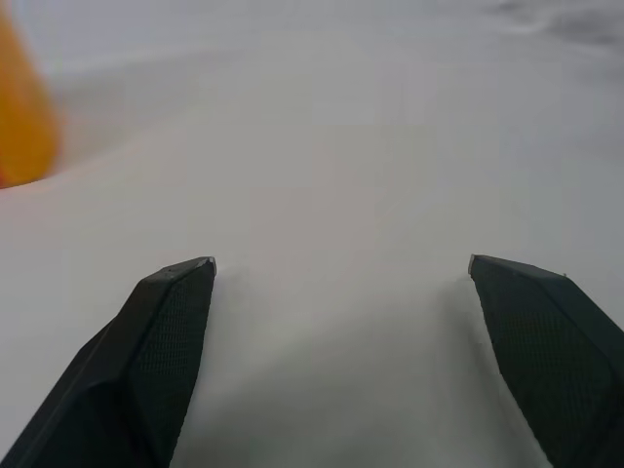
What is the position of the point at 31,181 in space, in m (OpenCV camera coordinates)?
(-0.105, -0.021, 0.142)

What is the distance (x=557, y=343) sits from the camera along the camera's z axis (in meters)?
0.068

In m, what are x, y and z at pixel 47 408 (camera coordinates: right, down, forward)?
(-0.040, 0.026, 0.058)

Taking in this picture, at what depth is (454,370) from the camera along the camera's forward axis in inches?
3.73

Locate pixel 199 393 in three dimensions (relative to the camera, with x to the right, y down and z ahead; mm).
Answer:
(-26, 37, 89)

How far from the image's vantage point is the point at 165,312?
0.231 feet

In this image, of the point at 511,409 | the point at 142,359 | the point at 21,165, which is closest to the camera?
the point at 142,359

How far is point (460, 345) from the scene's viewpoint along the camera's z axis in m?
0.099

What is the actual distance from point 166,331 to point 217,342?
0.029 metres

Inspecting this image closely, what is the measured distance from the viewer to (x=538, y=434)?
72 millimetres

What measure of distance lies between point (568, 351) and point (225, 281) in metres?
0.082

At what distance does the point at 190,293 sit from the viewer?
0.276ft

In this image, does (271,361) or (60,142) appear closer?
(271,361)

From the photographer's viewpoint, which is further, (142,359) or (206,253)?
(206,253)

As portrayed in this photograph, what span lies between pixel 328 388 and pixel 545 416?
45 millimetres

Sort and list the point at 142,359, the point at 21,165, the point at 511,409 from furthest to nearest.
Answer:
the point at 21,165, the point at 511,409, the point at 142,359

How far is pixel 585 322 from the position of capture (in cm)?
6.4

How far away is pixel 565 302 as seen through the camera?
0.068 m

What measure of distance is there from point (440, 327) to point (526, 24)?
0.928ft

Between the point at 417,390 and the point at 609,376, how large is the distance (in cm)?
4.2

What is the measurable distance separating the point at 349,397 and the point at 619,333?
0.179 ft

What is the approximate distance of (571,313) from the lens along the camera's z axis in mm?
66

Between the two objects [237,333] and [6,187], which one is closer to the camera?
[237,333]
